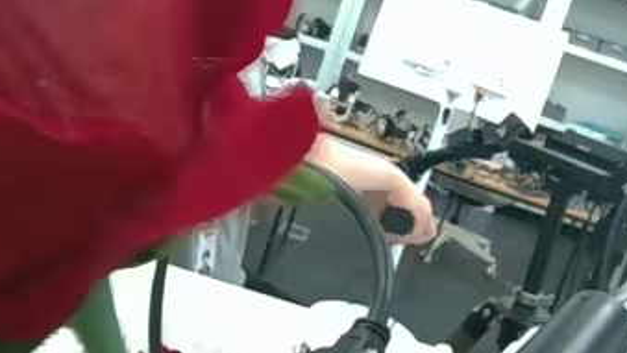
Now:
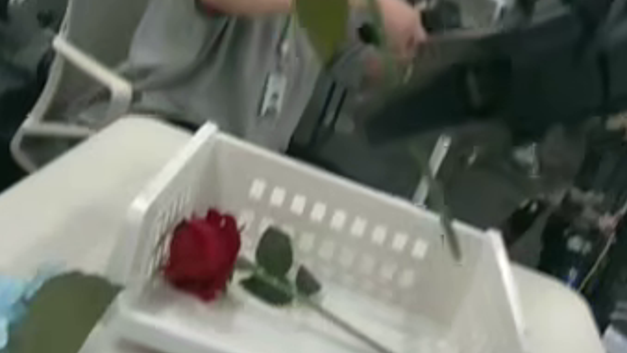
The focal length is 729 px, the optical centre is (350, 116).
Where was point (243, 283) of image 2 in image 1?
out of view
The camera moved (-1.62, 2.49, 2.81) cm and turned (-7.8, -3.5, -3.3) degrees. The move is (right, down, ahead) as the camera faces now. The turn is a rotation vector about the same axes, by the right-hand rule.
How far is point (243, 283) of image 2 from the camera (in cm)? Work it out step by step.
Same point in image 1: out of view, so can't triangulate
Estimated depth ≈ 74.8 cm
